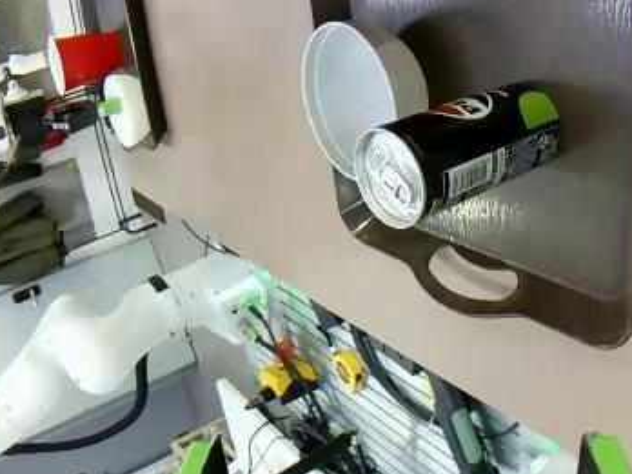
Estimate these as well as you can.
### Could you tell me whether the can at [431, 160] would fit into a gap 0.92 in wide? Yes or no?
no

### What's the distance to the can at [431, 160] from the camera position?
30.9 cm

